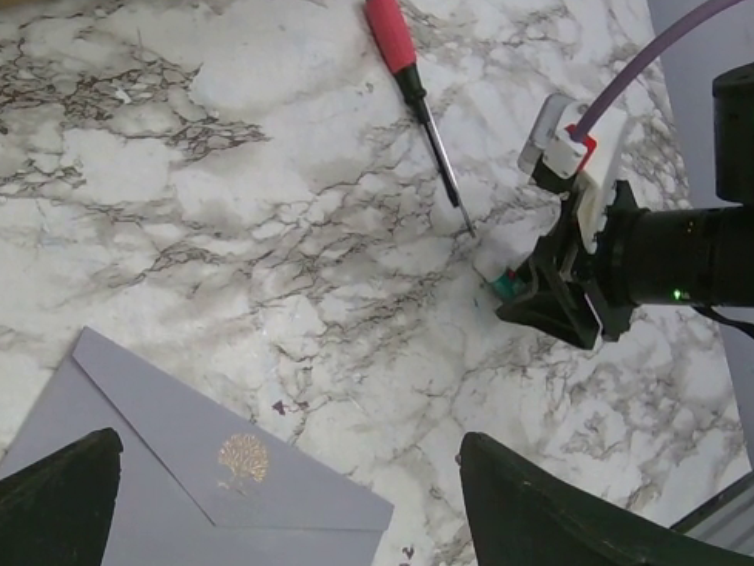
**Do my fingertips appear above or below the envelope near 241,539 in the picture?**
Above

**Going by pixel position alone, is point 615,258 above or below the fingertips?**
Above

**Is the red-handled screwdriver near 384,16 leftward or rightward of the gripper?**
Right

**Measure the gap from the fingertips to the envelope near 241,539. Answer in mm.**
208 mm

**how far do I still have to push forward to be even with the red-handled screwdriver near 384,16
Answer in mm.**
387 mm

